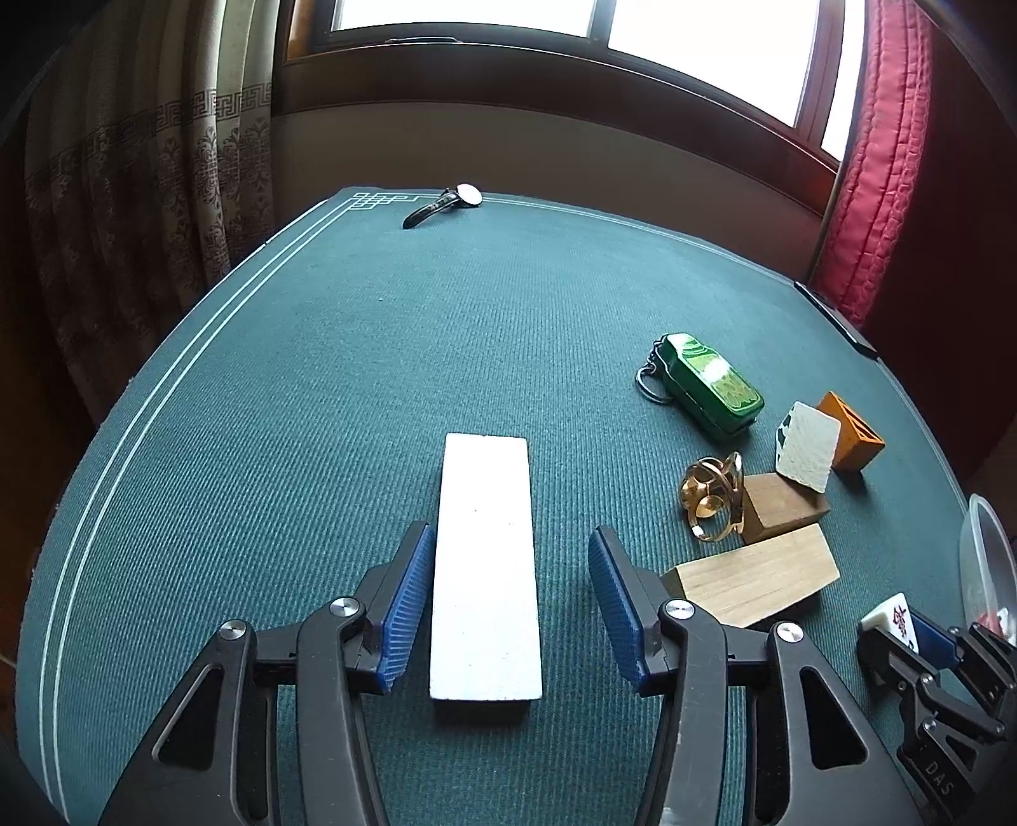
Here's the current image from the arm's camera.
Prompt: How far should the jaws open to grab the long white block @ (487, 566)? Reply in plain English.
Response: Maybe 2.9 cm.

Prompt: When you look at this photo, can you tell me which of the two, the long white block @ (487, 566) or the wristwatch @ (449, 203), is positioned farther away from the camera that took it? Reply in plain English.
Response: The wristwatch, by depth.

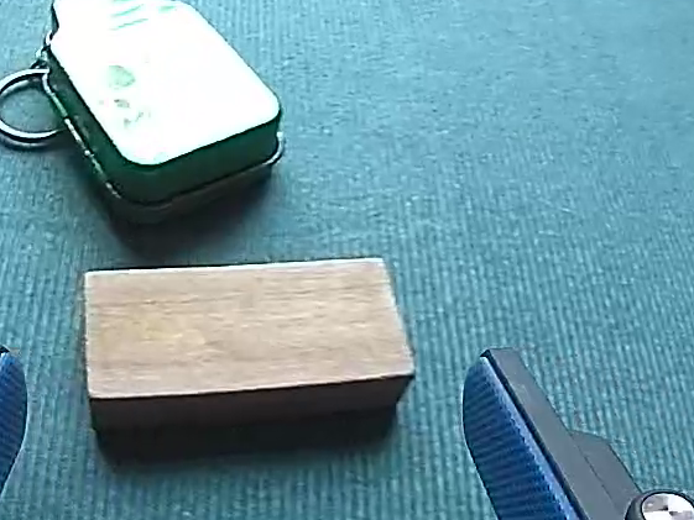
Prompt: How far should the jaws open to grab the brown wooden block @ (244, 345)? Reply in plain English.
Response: Maybe 3.1 cm.

